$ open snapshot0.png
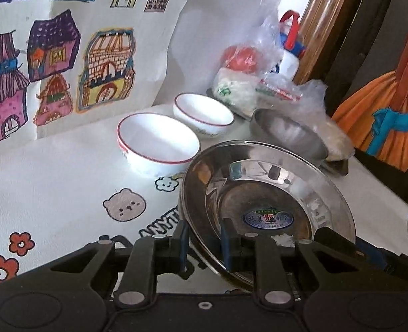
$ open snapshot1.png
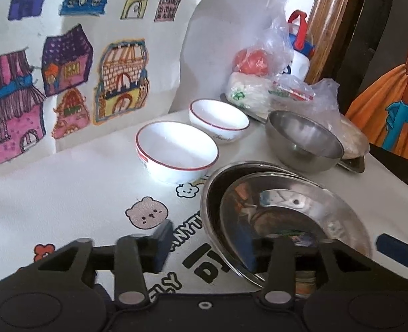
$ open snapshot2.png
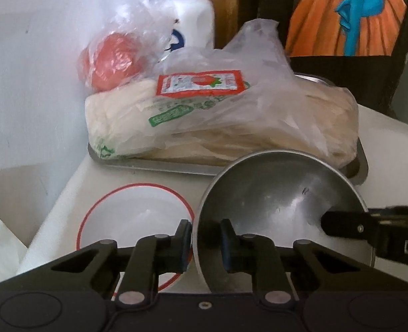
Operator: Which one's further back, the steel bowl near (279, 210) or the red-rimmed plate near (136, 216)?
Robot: The red-rimmed plate.
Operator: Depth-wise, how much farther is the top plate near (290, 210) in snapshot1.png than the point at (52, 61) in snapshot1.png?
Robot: 6.3 centimeters.
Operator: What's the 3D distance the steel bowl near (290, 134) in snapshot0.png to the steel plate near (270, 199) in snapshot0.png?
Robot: 19.0 centimeters.
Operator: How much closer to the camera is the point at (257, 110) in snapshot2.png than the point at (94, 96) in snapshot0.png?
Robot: 5.7 centimeters.
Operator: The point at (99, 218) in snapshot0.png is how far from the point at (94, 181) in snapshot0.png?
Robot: 4.4 centimeters.
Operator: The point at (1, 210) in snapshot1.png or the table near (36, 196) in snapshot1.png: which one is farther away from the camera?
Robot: The table near (36, 196) in snapshot1.png.
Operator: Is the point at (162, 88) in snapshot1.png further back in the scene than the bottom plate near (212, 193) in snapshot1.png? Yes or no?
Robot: Yes.
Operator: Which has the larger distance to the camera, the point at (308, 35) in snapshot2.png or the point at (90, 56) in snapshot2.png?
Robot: The point at (308, 35) in snapshot2.png.
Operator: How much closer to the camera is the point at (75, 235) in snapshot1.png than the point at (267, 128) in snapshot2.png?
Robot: 3.2 centimeters.
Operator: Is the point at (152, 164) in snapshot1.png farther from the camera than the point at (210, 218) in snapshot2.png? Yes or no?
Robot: Yes.
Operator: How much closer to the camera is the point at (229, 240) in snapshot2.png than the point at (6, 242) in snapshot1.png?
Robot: 3.9 centimeters.
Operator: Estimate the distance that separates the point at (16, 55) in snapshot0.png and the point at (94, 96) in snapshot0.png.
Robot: 11.6 centimeters.
